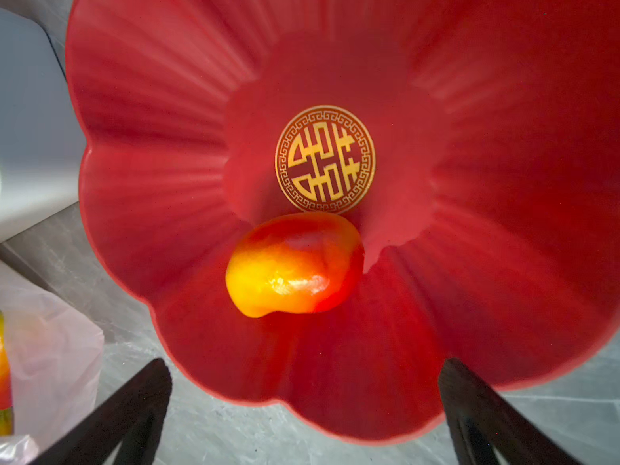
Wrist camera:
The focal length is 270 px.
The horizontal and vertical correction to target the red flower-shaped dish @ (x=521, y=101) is 0.09 metres right and 0.08 metres up.
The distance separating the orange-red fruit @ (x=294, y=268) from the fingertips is 0.04 metres.
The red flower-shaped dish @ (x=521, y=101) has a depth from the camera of 0.11 metres.
